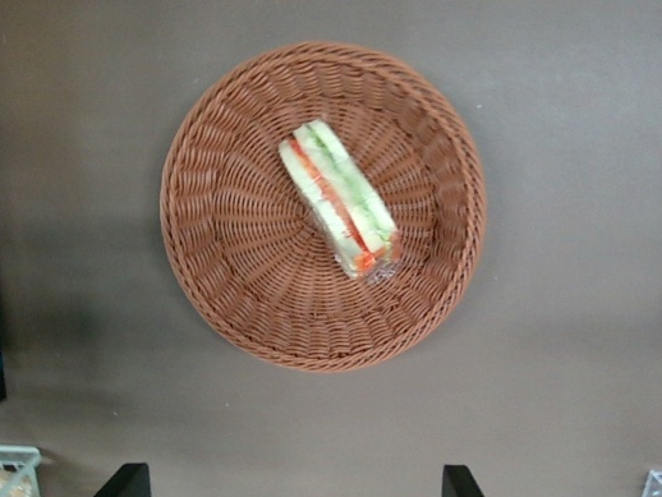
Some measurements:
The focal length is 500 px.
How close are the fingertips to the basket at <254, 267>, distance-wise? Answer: 364 millimeters
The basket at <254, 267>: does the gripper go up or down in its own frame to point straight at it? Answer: up
